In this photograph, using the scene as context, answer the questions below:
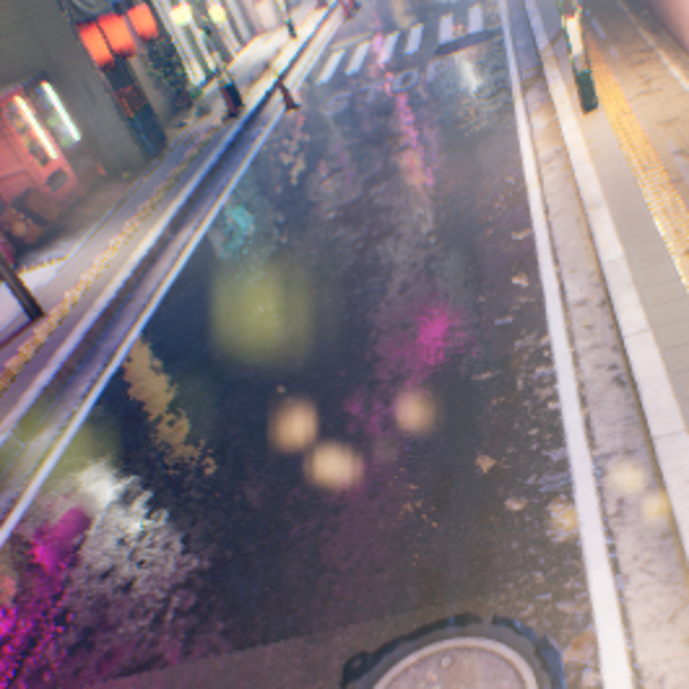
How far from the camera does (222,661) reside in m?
5.33

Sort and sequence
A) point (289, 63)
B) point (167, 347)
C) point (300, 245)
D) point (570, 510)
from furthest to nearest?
point (289, 63) → point (300, 245) → point (167, 347) → point (570, 510)

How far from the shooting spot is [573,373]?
6.58 metres

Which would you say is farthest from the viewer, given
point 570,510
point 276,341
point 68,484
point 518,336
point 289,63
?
point 289,63

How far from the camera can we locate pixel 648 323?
20.9 ft

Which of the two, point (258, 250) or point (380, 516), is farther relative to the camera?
point (258, 250)

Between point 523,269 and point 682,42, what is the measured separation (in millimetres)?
5694

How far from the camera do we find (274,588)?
5.75 metres

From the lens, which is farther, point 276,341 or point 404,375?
point 276,341

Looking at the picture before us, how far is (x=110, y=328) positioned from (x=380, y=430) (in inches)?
224

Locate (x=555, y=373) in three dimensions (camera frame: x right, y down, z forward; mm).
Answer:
(1735, 235, 6685)

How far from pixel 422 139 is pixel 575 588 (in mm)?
10514

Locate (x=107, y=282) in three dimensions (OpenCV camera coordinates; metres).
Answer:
(-3.16, -0.76, 12.68)

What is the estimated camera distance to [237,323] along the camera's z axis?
10.2m

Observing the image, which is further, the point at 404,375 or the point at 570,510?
the point at 404,375

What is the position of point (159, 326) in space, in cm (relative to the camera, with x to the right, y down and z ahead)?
(-218, -15, 1106)

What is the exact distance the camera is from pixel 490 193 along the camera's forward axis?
10795 millimetres

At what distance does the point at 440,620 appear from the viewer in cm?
485

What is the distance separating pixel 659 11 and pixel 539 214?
5.98 meters

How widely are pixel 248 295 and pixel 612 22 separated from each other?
9058 millimetres

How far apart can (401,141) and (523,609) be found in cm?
1082

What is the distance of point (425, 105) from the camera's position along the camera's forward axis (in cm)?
1585

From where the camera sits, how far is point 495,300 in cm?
822
